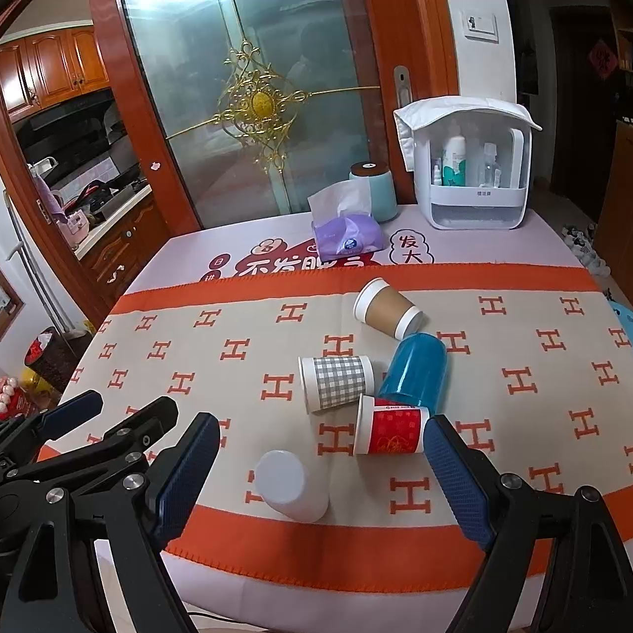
the brown paper cup at pixel column 381, row 306 distance to camera: 0.441 metres
the blue plastic cup at pixel column 414, row 377 grip opening: 0.070 metres
the red paper cup at pixel column 389, row 427 range from camera: 0.312 metres
range the brown paper cup at pixel column 381, row 306 to the blue plastic cup at pixel column 414, row 377: 0.135 metres
